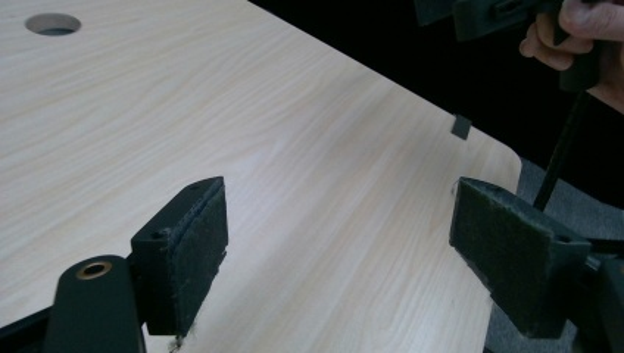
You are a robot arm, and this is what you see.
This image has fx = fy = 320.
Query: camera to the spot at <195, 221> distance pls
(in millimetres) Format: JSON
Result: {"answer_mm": 75}
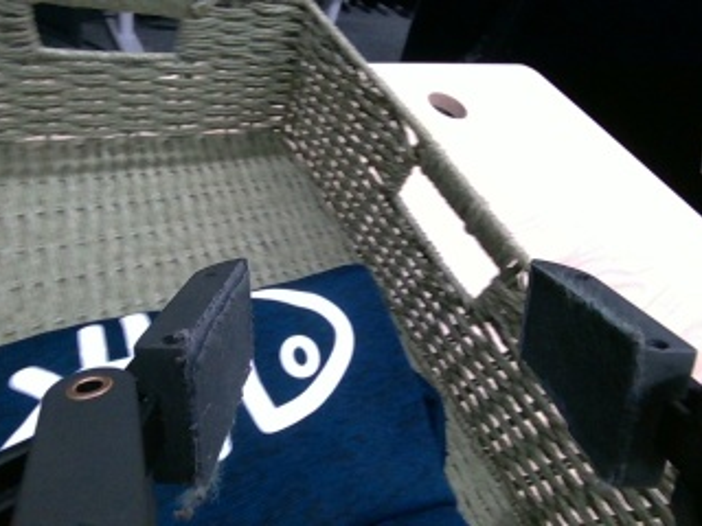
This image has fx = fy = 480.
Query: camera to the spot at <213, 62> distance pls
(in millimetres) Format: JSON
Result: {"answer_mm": 325}
